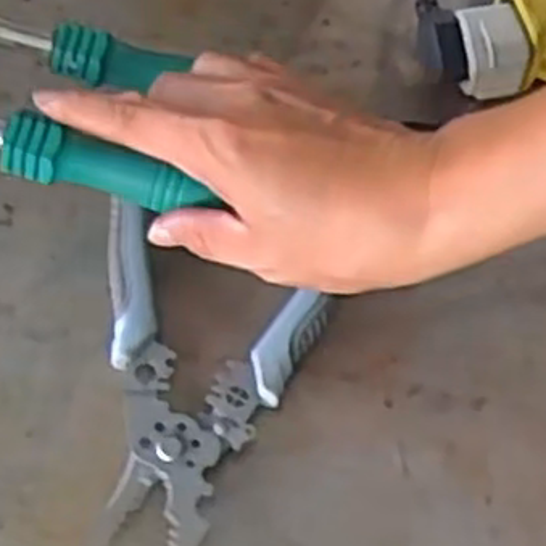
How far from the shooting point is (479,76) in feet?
1.751

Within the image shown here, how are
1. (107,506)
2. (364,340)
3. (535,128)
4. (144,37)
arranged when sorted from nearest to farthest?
(535,128) → (107,506) → (364,340) → (144,37)

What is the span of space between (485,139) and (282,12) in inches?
8.37

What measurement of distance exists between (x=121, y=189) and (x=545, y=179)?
0.181 metres

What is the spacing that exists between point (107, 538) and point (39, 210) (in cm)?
16.6

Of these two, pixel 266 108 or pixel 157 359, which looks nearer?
pixel 266 108

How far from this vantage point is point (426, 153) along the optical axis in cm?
41.3

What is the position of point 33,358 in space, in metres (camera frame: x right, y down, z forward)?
(-0.107, 0.038, 0.477)

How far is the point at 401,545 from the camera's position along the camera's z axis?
1.465 ft

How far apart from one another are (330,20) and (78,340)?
224mm

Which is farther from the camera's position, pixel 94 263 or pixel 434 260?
pixel 94 263

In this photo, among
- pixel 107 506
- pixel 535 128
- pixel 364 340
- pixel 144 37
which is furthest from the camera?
pixel 144 37

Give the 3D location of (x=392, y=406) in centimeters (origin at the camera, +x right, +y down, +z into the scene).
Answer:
(5.1, 5.7, 47.8)

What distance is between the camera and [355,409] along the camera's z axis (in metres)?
0.475

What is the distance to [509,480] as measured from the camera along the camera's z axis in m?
0.465

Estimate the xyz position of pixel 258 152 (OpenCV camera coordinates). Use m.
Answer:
(-0.006, -0.045, 0.411)

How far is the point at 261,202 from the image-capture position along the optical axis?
1.357 feet

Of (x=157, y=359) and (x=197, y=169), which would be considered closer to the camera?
(x=197, y=169)

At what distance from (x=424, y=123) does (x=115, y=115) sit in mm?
179

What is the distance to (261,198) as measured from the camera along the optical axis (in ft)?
1.354

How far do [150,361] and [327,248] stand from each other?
0.340 feet

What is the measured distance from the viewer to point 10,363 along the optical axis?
0.476 metres

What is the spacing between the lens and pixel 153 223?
47.5cm
